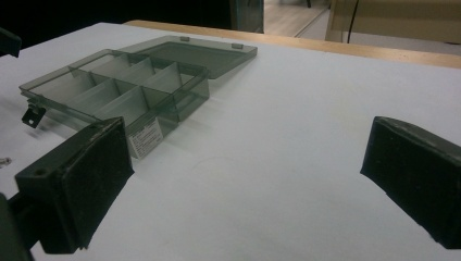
The lid at [217, 56] stays put while the white label at [146, 138] is moved to it. Is that move closer to the camera or farther from the camera? Answer: Farther
For a robot that picked up the white label at [146, 138], which way would it carry it to reach the lid at [217, 56], left or right in the frame? Answer: Right
Picture-wise, does getting the lid at [217, 56] to the white label at [146, 138] require moving it down or up? Answer: Down
Does the white label at [146, 138] measure narrower than 6 cm? Reply YES or NO. Answer: YES
